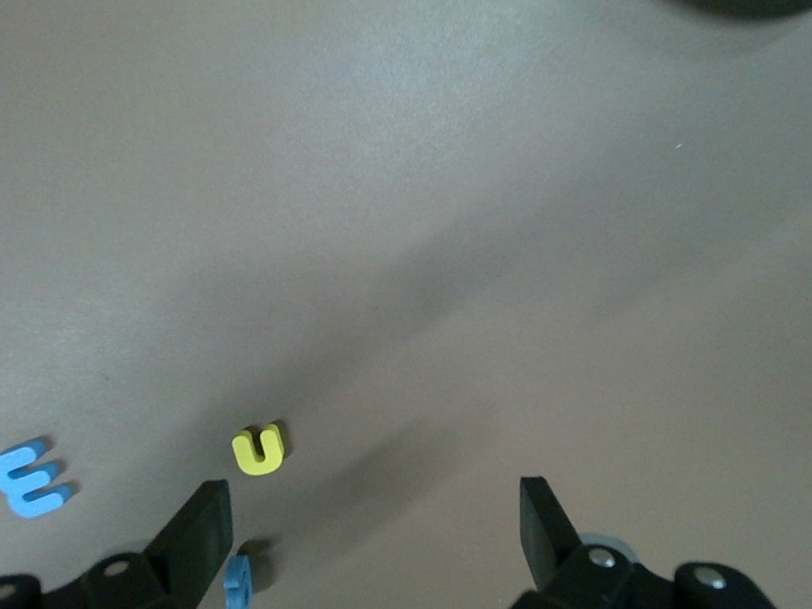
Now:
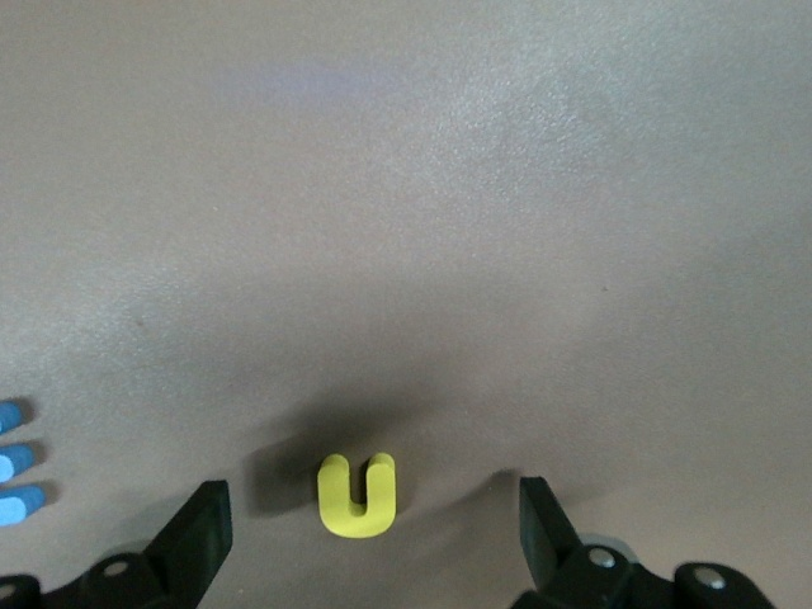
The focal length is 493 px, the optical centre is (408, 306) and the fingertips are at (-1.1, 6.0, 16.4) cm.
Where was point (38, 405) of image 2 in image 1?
[56, 437]
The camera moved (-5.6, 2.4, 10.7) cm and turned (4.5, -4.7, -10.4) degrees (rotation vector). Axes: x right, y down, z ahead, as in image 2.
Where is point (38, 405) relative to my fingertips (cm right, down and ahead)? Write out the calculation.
Same point in image 1: (56, 437)
Lens distortion: too large to triangulate
Estimated depth ≈ 15.2 cm
Right of the camera ≈ -11.6 cm
Down from the camera ≈ 3.1 cm
From the fingertips = (right, down, depth) - fingertips = (-11.6, 3.1, 15.2) - (-1.1, 6.0, 16.4) = (-10.5, -2.9, -1.2) cm
Is that point where the fingertips would close? no
